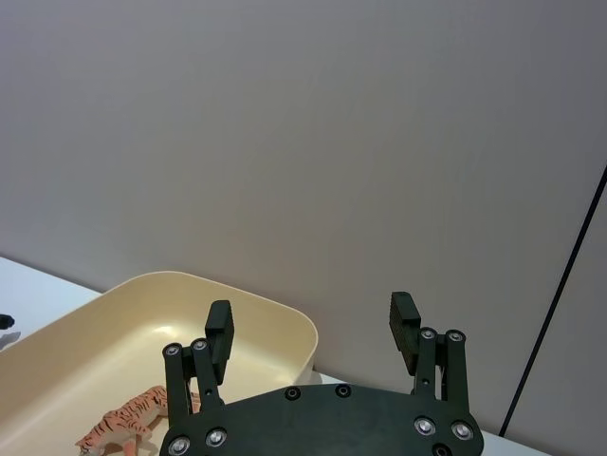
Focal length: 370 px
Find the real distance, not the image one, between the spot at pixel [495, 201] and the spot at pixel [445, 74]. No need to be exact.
12 cm.
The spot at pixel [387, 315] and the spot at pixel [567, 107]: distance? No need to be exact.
24 cm.
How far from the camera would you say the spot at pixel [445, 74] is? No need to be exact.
30 cm.
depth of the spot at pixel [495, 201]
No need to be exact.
32 cm.
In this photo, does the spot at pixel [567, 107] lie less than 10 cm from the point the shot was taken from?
Nope.
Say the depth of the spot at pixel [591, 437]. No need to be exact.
36 cm.
